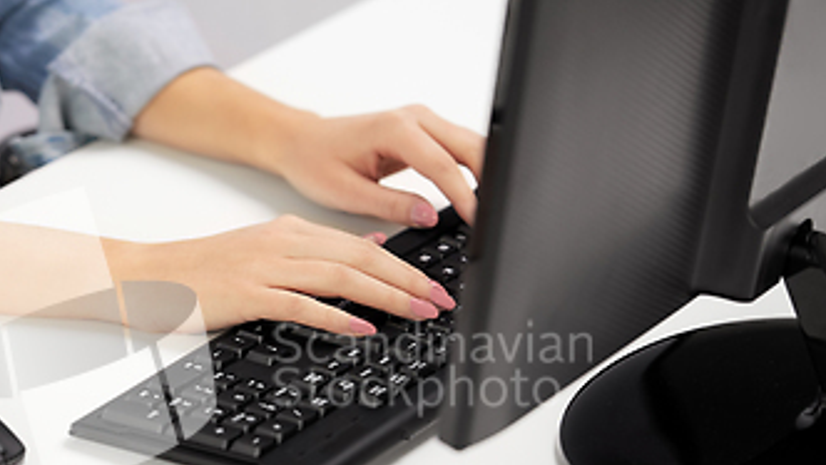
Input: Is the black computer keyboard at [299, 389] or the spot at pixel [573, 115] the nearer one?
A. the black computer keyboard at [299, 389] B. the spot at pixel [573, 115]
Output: B.
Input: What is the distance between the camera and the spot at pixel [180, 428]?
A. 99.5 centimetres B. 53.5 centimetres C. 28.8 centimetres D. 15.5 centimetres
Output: A.
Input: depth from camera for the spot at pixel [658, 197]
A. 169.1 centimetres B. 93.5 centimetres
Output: B.
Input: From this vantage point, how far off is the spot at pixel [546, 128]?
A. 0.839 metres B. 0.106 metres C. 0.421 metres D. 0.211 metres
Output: A.
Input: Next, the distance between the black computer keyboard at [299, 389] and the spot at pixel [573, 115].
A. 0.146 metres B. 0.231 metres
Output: B.
